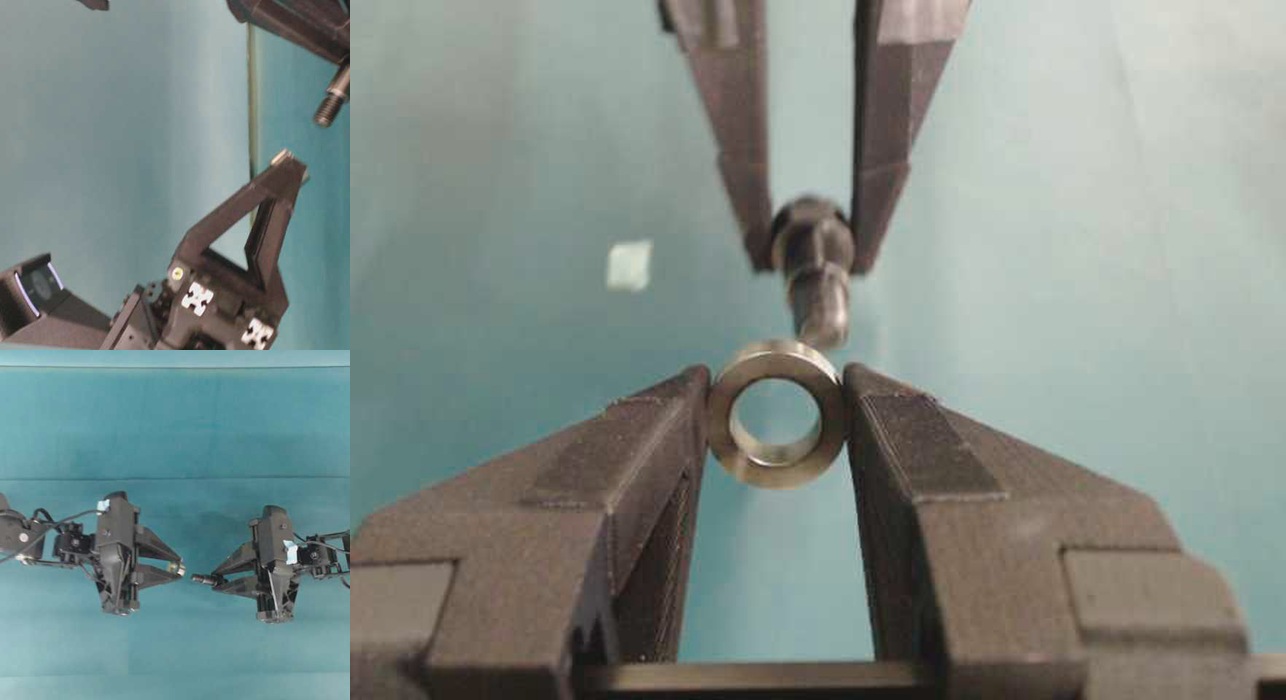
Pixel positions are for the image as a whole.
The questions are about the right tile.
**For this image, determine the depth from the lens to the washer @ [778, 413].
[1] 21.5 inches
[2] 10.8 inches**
[2]

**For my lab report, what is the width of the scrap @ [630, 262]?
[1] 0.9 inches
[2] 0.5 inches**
[2]

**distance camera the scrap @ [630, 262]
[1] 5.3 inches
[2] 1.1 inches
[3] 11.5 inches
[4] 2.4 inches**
[3]

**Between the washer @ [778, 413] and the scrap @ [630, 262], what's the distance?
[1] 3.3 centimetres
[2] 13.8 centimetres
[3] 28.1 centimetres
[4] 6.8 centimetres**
[4]

